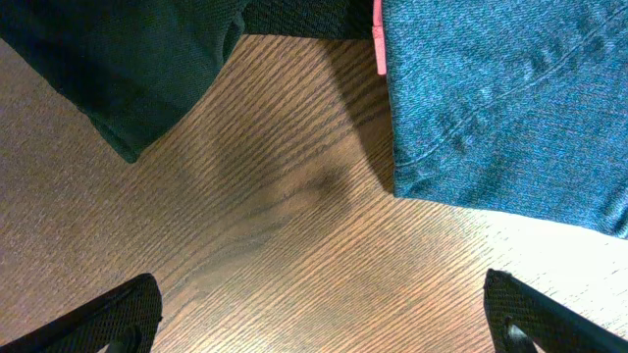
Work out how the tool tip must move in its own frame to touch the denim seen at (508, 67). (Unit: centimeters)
7.4 right, 5.9 up, 5.4 forward
